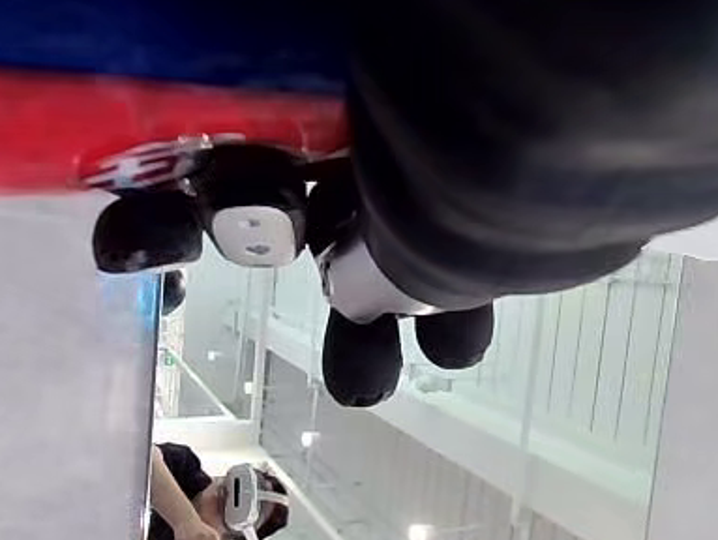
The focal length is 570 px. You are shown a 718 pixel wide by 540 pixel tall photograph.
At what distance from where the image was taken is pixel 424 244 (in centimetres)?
7.2

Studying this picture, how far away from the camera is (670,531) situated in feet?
2.590

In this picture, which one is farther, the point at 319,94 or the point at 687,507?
the point at 687,507

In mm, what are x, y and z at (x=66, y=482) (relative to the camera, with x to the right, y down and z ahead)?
(-183, 133, 354)

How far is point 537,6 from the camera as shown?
48 millimetres

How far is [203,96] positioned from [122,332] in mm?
321

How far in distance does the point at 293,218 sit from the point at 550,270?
42 millimetres

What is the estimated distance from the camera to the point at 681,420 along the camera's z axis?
30.63 inches

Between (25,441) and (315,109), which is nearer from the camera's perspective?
(315,109)

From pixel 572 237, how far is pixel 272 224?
4.9cm

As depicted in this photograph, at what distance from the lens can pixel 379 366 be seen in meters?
0.114

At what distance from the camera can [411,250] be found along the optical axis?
0.238 ft

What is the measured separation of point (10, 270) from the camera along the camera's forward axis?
1.076ft

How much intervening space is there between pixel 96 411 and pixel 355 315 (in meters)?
0.306

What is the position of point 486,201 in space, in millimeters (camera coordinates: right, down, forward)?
(13, -7, 60)

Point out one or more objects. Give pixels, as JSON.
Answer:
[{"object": "person", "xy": [227, 507]}]

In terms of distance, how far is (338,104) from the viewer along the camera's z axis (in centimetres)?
8.5

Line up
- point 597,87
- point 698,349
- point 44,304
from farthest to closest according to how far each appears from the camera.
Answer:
point 698,349 > point 44,304 > point 597,87
